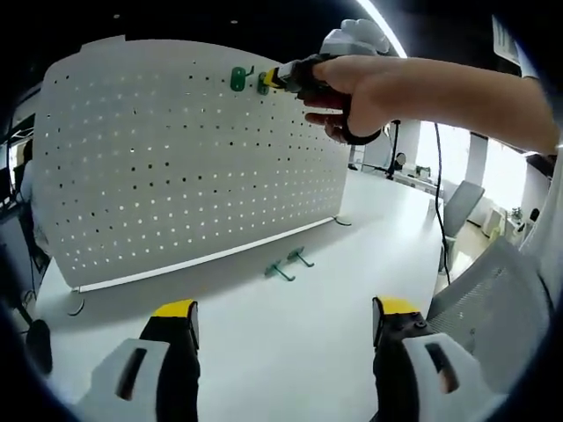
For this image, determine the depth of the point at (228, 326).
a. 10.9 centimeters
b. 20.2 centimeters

b

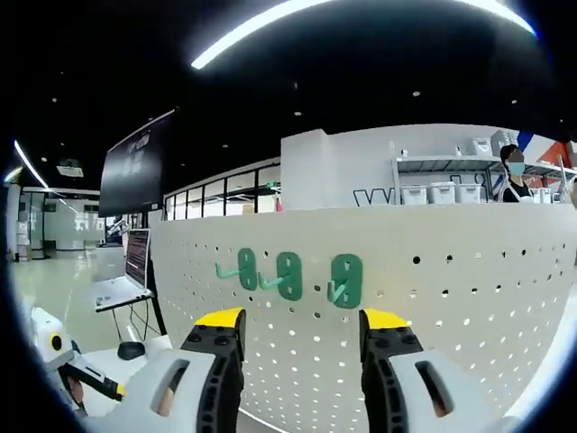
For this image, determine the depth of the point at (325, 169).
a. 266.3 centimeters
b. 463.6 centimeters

a

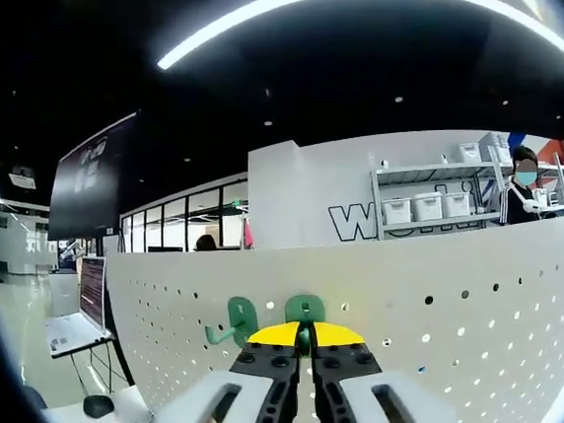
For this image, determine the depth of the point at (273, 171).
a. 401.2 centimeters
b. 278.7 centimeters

b

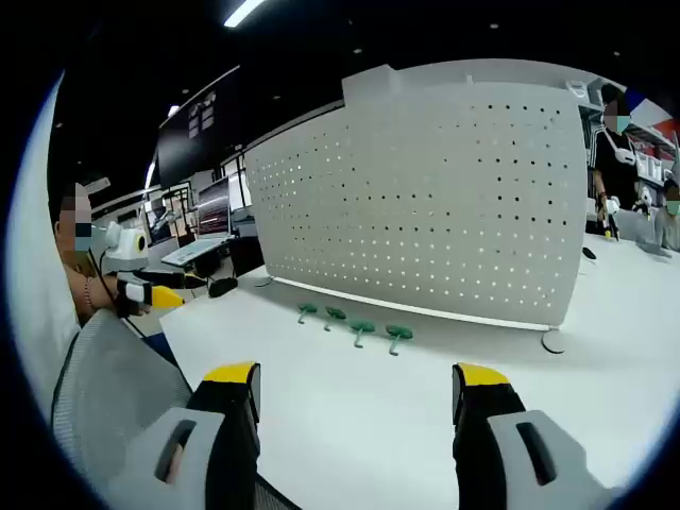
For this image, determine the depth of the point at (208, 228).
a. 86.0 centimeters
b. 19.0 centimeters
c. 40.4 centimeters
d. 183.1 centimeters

a

